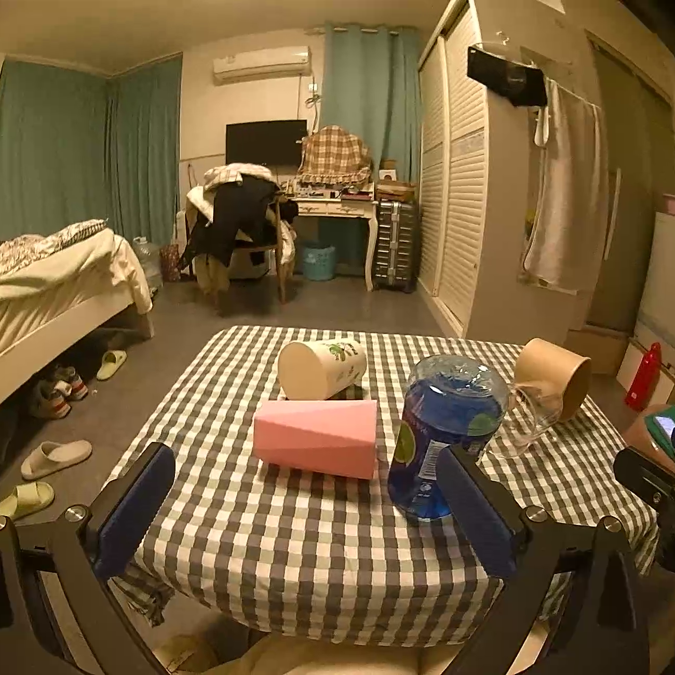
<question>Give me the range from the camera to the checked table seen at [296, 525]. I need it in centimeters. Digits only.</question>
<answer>20.6</answer>
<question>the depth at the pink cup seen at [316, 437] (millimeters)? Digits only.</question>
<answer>229</answer>
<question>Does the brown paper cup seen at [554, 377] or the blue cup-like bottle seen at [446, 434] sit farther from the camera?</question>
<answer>brown paper cup</answer>
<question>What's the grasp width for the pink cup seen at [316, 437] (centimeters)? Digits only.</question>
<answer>5.6</answer>
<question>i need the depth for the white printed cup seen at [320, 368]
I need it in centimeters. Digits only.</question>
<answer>30.2</answer>
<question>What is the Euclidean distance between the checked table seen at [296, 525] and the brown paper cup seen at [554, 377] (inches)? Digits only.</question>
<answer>12.4</answer>
